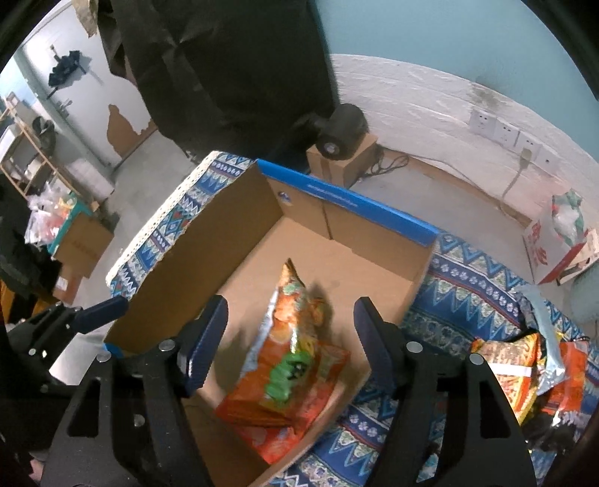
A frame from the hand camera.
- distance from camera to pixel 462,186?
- 26.2 inches.
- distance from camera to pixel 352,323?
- 9.8 inches.
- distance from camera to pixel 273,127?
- 25.5 inches.
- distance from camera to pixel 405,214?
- 7.0 inches.
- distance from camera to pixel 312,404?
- 7.5 inches.
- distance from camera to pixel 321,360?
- 8.5 inches.
